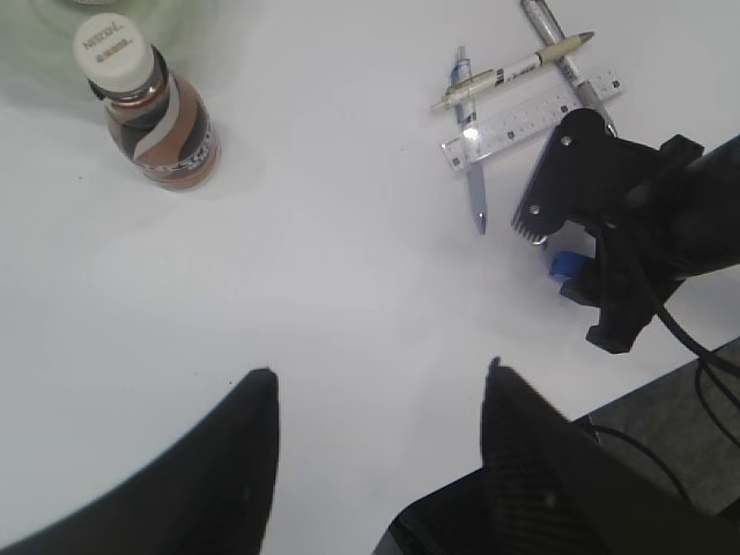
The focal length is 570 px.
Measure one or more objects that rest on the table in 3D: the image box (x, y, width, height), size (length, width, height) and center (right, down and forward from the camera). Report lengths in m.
brown glass coffee bottle: [74, 14, 146, 176], [0.047, 0.044, 0.166], [-0.120, -0.086, 0.333] m

